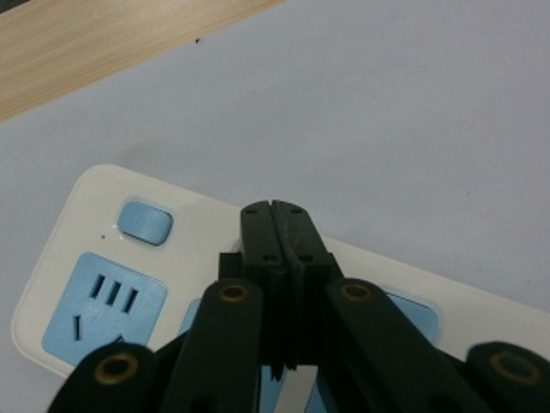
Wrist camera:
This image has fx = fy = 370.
**Question:** Hey, which is nearer the camera, point 208,83 or the power strip @ 160,284?
a: point 208,83
b: the power strip @ 160,284
**Answer:** b

**Question:** Which of these two is further from the camera: point 160,234, point 413,81?
a: point 160,234
b: point 413,81
**Answer:** b

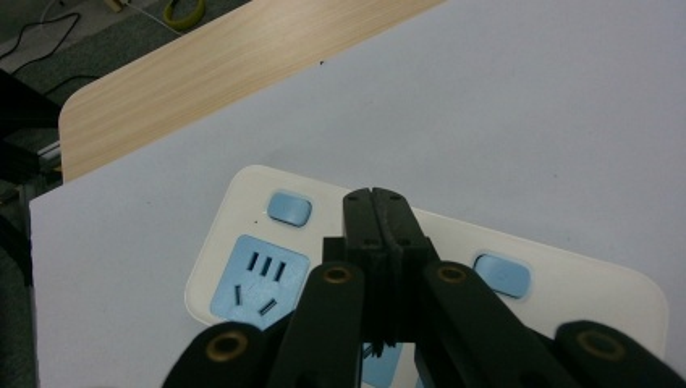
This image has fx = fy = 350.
**Question:** Hey, which is nearer the camera, point 565,314 or point 562,201?
a: point 562,201
b: point 565,314
**Answer:** b

**Question:** Which of these two is further from the camera: point 60,217, the strip @ 267,274?
a: the strip @ 267,274
b: point 60,217
**Answer:** b

